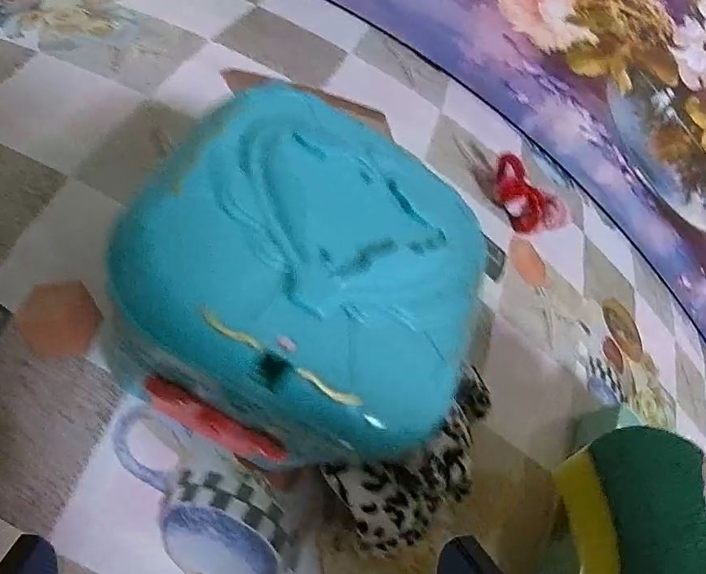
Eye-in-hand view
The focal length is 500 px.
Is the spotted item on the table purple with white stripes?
No, it is whitish with black spots.
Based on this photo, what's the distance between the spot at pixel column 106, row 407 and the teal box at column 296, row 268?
9.4 cm
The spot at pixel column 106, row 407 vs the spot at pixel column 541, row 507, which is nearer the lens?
The spot at pixel column 106, row 407
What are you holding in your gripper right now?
Nothing is visibly held; only the dark tips show at the bottom edge of the view.
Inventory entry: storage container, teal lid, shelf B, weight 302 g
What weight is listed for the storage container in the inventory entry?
302 g
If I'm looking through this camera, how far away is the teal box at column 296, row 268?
9.8 cm
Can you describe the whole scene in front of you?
A rounded teal container with a raised design on its lid sits on a surface printed with checks, mugs and other pictures. Around it are a black-spotted item, a small red looped object, and a green and yellow item at the lower right. A purple floral print fills the upper right corner.
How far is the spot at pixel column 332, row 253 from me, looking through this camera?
10.3 cm
